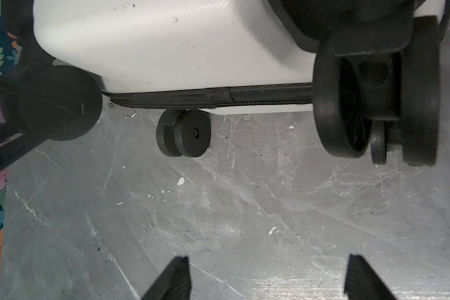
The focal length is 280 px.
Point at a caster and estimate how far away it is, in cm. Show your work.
Pixel: (183, 126)
Opposite edges: (156, 132), (210, 133)
Size in pixels = √((210 - 156)² + (133 - 132)²) = 54 px
Physical size ≈ 6.7 cm
Depth = focal length · physical size / size in pixels = 280 · 6.7 / 54 = 34.7 cm
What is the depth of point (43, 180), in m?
0.544
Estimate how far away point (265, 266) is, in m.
0.323
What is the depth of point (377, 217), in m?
0.280
